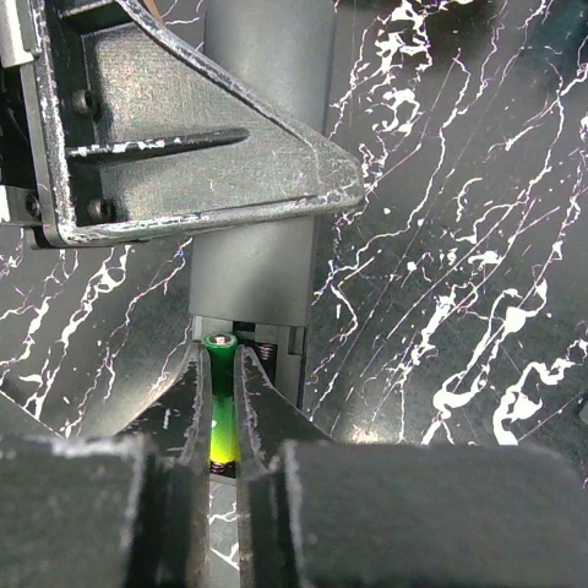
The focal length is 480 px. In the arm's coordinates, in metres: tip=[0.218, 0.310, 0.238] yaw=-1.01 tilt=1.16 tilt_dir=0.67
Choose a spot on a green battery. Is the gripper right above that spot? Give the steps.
Green battery: at (222, 343)
Going straight down, the gripper lands at: (225, 361)
Error right in the picture ≈ 0.000 m
Error up in the picture ≈ 0.004 m
Picture right, in the arm's axes = (cos(yaw), sin(yaw)) = (cos(-1.01), sin(-1.01)) = (0.532, -0.847)
Picture up, in the arm's axes = (-sin(yaw), cos(yaw)) = (0.847, 0.532)
Move = error right · picture right + error up · picture up = 0.000 · (0.532, -0.847) + 0.004 · (0.847, 0.532) = (0.003, 0.002) m
Goal = tip + move = (0.218, 0.310) + (0.003, 0.002) = (0.221, 0.312) m
Distance to move = √(0.003² + 0.002²) = 0.004 m
Lined up (within 0.02 m)? 0.004 < 0.02, so yes
